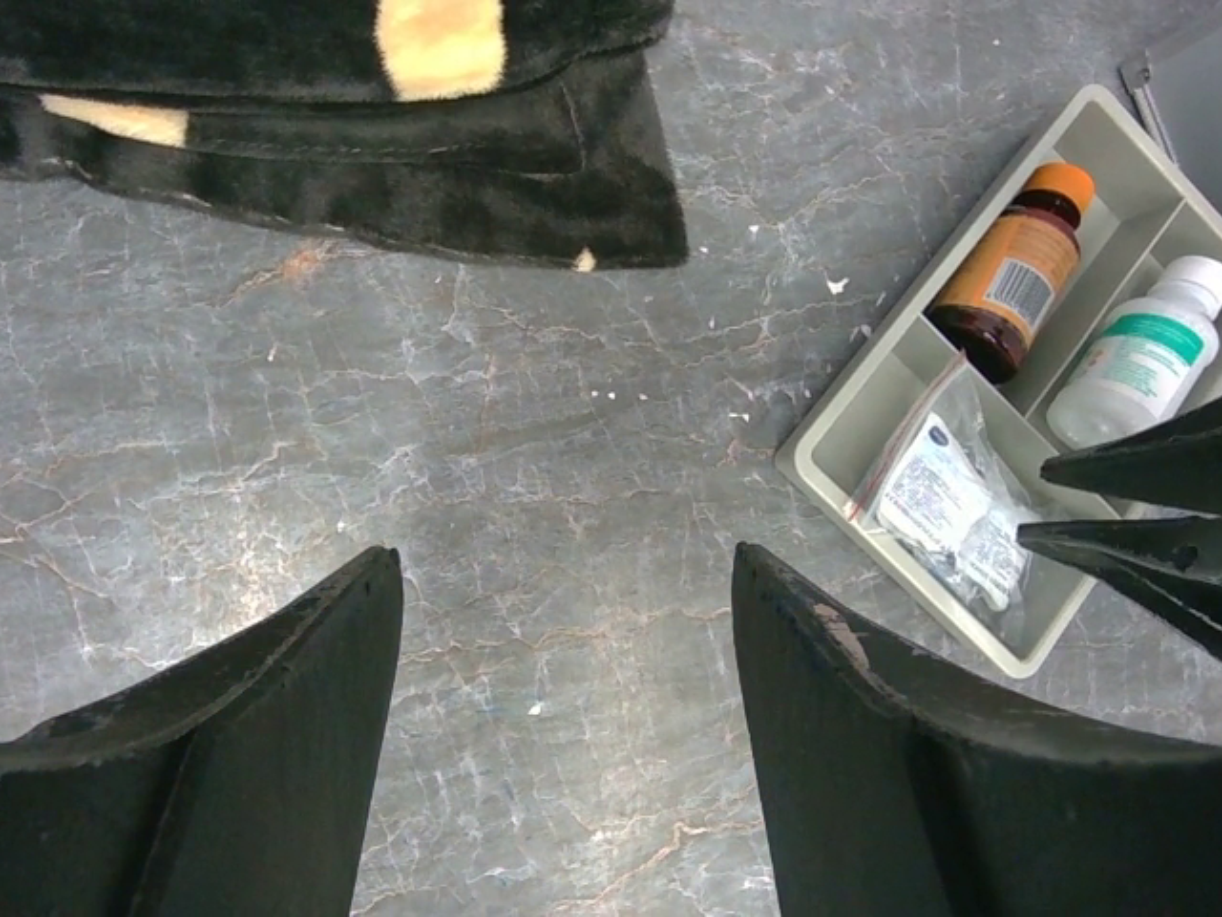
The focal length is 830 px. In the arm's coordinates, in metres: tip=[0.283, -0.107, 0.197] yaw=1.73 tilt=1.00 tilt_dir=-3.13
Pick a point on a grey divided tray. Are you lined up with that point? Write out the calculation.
Grey divided tray: pixel (1154, 224)
Spot straight below the gripper: (469, 553)
Offset right in the image ≈ 0.318 m
Offset up in the image ≈ 0.150 m
Image right, in the arm's axes = (cos(yaw), sin(yaw)) = (cos(1.73), sin(1.73)) = (-0.159, 0.987)
Image up, in the arm's axes = (-sin(yaw), cos(yaw)) = (-0.987, -0.159)
Move = offset right × image right + offset up × image up = 0.318 × (-0.159, 0.987) + 0.150 × (-0.987, -0.159) = (-0.199, 0.290) m
Target = tip + move = (0.283, -0.107) + (-0.199, 0.290) = (0.084, 0.183) m
Length of the move = √((-0.199)² + 0.290²) = 0.352 m
Lined up (within 0.02 m)? 0.352 ≥ 0.02, so no
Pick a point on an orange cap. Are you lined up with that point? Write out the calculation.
Orange cap: pixel (1058, 176)
Spot straight below the gripper: (469, 553)
Offset right in the image ≈ 0.254 m
Offset up in the image ≈ 0.162 m
Image right, in the arm's axes = (cos(yaw), sin(yaw)) = (cos(1.73), sin(1.73)) = (-0.159, 0.987)
Image up, in the arm's axes = (-sin(yaw), cos(yaw)) = (-0.987, -0.159)
Move = offset right × image right + offset up × image up = 0.254 × (-0.159, 0.987) + 0.162 × (-0.987, -0.159) = (-0.200, 0.225) m
Target = tip + move = (0.283, -0.107) + (-0.200, 0.225) = (0.083, 0.118) m
Length of the move = √((-0.200)² + 0.225²) = 0.301 m
Lined up (within 0.02 m)? 0.301 ≥ 0.02, so no
